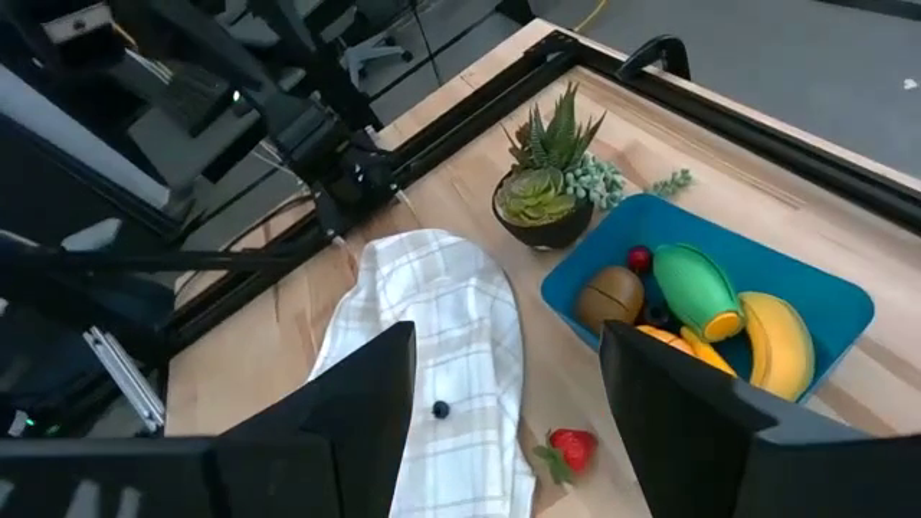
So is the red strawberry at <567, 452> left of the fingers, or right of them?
right

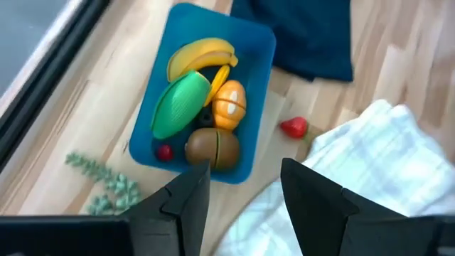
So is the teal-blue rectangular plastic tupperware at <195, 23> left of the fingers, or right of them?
left

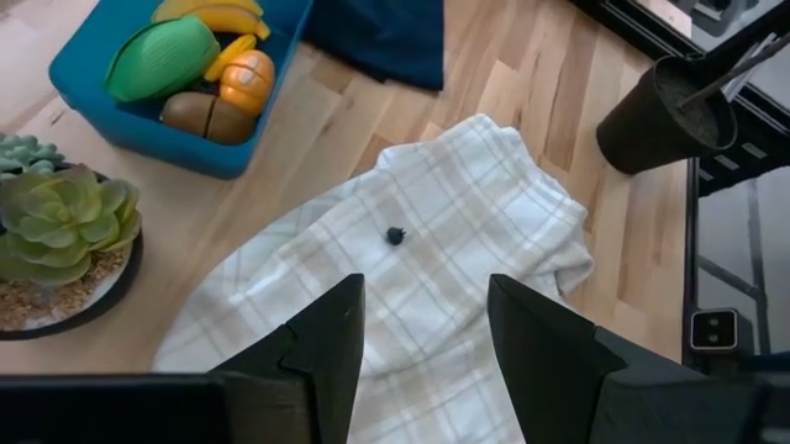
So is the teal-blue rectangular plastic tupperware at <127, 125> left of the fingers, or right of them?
left

